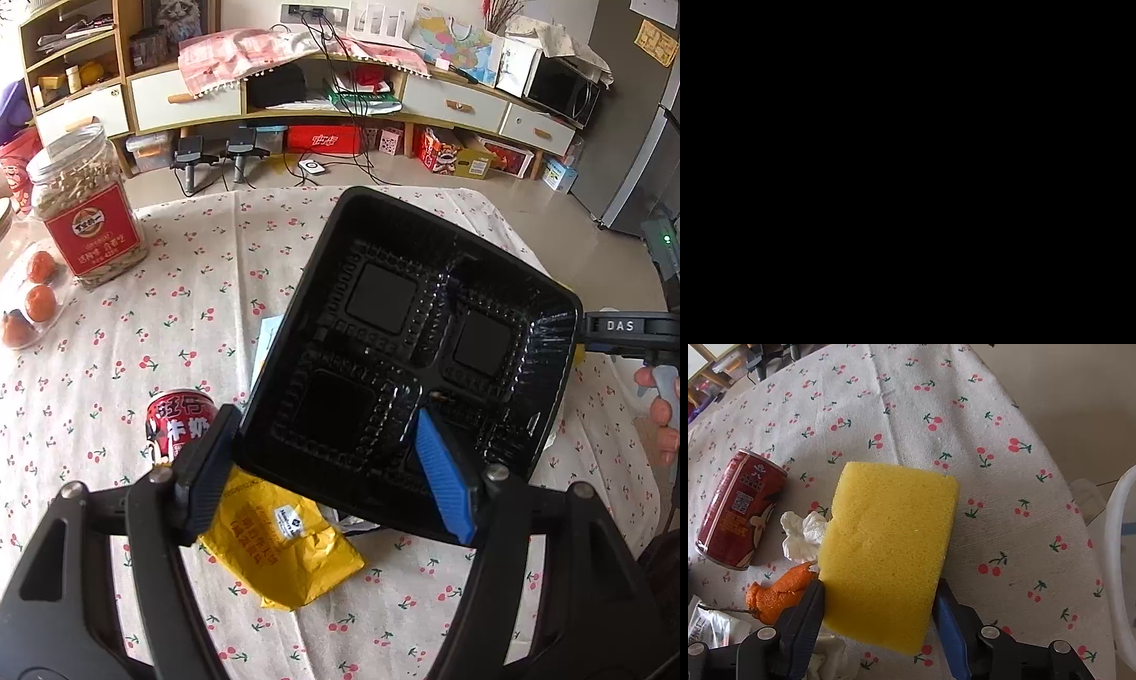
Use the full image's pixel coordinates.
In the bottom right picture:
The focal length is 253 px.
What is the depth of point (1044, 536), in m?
0.134
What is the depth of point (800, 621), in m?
0.085
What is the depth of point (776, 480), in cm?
18.0
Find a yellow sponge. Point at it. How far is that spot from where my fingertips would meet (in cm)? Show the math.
Where the fingertips would meet: at (881, 590), depth ≈ 12.9 cm
Yellow sponge: at (889, 548), depth ≈ 11.5 cm
Ahead = object depth − fingertip depth = 11.5 − 12.9 = -1.4 cm
Right of the fingertips ≈ 0.4 cm
Down from the fingertips ≈ -2.4 cm
Total distance = √(ahead² + right² + down²) = √((-1.4)² + 0.4² + (-2.4)²) = 2.8 cm
